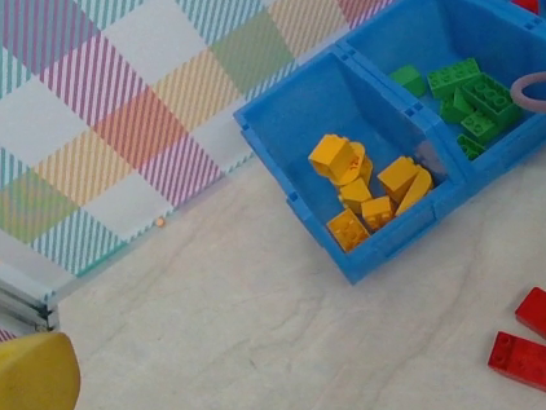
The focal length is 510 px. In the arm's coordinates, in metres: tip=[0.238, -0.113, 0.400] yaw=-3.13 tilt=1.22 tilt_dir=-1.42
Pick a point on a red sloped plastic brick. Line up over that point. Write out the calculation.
Red sloped plastic brick: pixel (531, 362)
Where the gripper would land: below the picture
Error right in the picture ≈ 0.039 m
Error up in the picture ≈ 0.123 m
Picture right, in the arm's axes = (cos(yaw), sin(yaw)) = (cos(-3.13), sin(-3.13)) = (-1.000, -0.012)
Picture up, in the arm's axes = (-sin(yaw), cos(yaw)) = (0.012, -1.000)
Move = error right × picture right + error up × picture up = 0.039 × (-1.000, -0.012) + 0.123 × (0.012, -1.000) = (-0.038, -0.123) m
New position = tip + move = (0.238, -0.113) + (-0.038, -0.123) = (0.200, -0.236) m
Length of the move = √((-0.038)² + (-0.123)²) = 0.129 m
Lined up before moving (within 0.02 m)? 0.129 ≥ 0.02, so no
